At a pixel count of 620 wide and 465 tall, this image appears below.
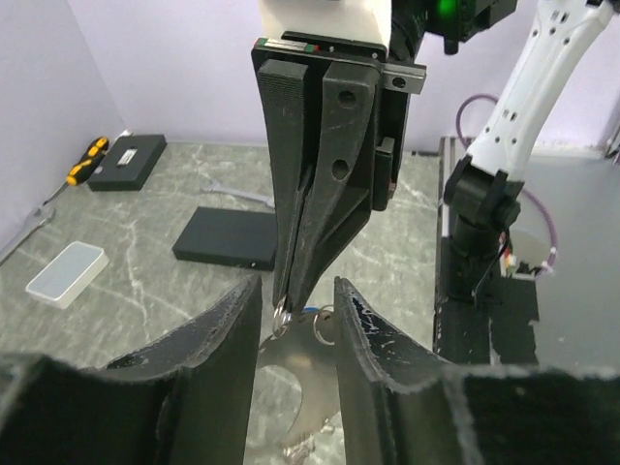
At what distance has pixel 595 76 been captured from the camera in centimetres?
67.1

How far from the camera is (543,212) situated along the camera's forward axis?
0.641 m

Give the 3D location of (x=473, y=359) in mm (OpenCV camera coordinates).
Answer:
(192, 150, 487)

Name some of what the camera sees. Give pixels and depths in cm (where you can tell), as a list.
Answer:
- keyring [291, 368]
- desk [147, 266]: 64.8 cm

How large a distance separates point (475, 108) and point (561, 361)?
47.7 cm

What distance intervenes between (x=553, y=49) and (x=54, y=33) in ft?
2.684

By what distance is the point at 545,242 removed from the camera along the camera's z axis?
60.1cm

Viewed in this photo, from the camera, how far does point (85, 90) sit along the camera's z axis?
854mm

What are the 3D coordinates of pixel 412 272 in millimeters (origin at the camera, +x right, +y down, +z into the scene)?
(145, 57, 592)

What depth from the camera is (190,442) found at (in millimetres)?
65

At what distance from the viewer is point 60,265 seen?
640 mm

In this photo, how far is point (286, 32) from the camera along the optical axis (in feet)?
0.623

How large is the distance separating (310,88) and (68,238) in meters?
0.674

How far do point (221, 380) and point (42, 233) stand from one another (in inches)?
30.87

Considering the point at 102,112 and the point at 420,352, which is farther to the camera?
the point at 102,112

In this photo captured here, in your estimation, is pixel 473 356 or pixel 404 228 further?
pixel 404 228

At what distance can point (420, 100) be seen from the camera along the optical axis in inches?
30.51

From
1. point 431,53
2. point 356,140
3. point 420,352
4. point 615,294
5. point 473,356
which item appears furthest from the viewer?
point 431,53
